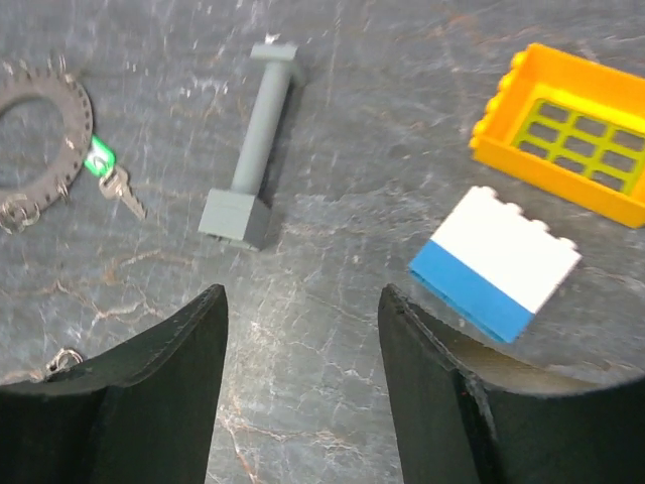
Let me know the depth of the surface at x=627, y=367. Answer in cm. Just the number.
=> 23.3
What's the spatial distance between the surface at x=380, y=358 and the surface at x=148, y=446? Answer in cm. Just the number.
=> 19.8
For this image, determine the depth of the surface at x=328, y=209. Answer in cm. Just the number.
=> 28.8
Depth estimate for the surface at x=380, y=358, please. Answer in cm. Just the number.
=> 26.0
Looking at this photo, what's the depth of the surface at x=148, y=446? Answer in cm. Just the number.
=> 7.6
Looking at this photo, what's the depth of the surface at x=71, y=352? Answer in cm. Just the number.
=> 30.2
